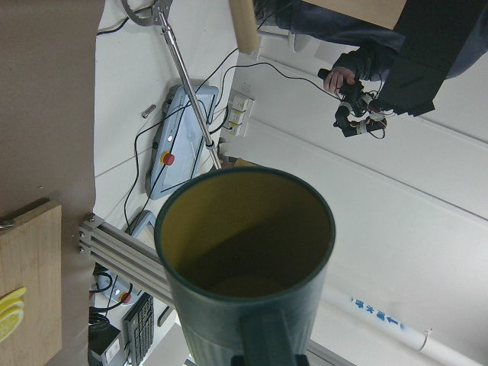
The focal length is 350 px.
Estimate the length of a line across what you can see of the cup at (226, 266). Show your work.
Actual span ~ 6.0 cm
Opposite edges: (164, 266), (325, 266)
Apparent span = 325 - 164 = 161 px
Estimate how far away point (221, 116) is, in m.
1.17
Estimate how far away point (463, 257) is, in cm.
228.1
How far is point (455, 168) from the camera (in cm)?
210.6
